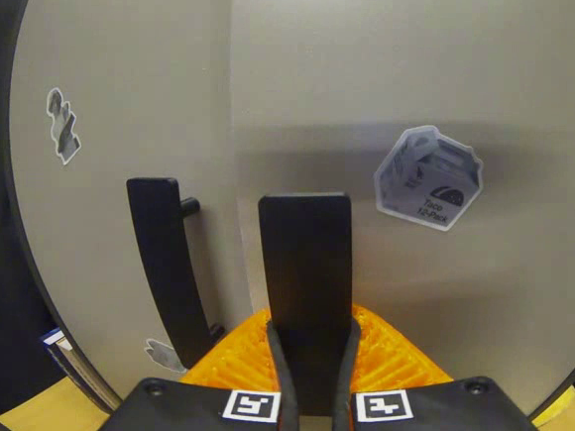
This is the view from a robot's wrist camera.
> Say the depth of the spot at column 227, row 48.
143 mm
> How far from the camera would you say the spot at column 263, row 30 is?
129 mm
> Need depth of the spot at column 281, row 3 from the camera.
123 mm
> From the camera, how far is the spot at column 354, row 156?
139 mm
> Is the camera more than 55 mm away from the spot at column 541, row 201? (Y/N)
Y
